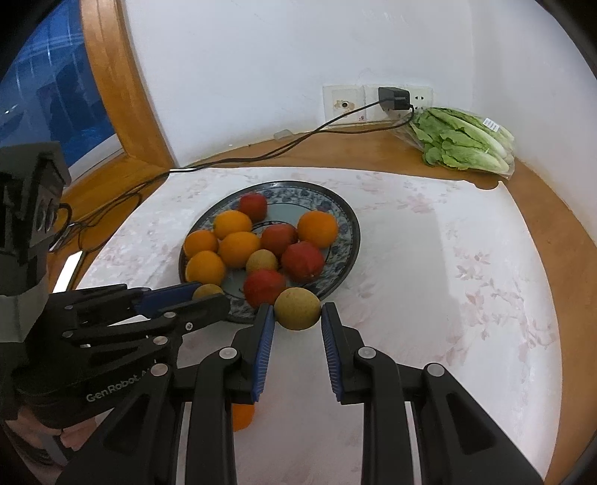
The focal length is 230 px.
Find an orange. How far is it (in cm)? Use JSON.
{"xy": [228, 221], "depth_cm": 20.4}
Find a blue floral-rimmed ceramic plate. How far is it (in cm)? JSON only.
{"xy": [291, 199], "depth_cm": 25.7}
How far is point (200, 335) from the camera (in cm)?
17.0
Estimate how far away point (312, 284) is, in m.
0.180
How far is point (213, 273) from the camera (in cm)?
17.5
